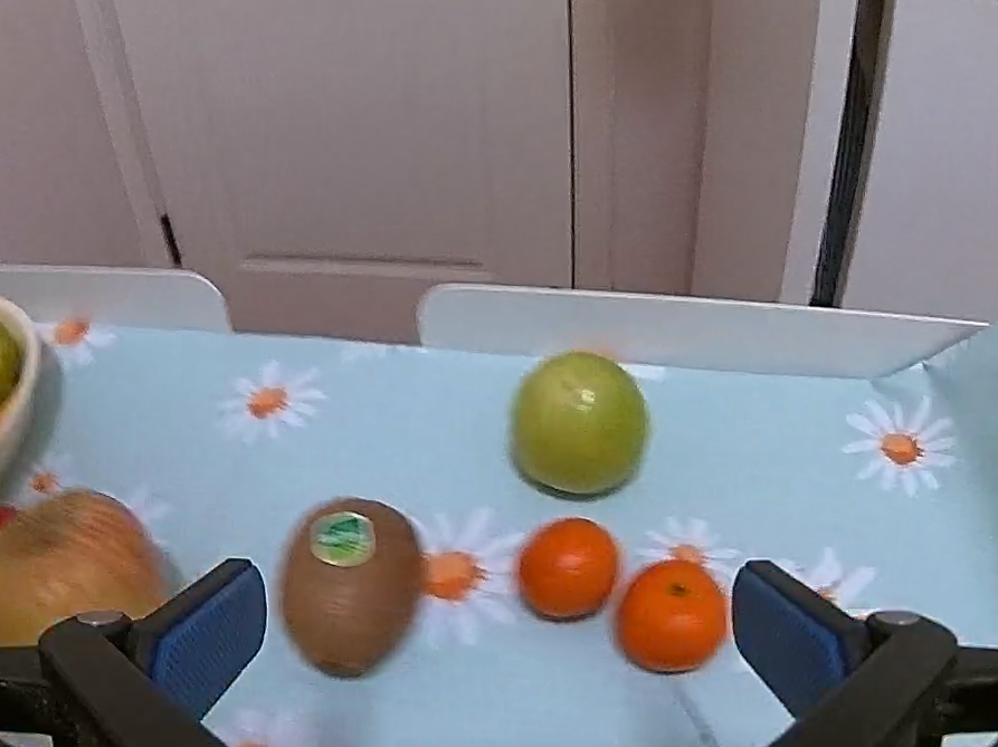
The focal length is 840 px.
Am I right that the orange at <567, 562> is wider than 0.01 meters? yes
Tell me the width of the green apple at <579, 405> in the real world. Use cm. about 5.1 centimeters
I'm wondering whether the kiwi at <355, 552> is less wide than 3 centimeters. no
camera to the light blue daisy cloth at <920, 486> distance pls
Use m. about 0.316 meters
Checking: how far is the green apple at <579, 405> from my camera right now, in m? about 0.304 meters
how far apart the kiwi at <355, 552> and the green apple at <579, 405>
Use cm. about 9.7 centimeters
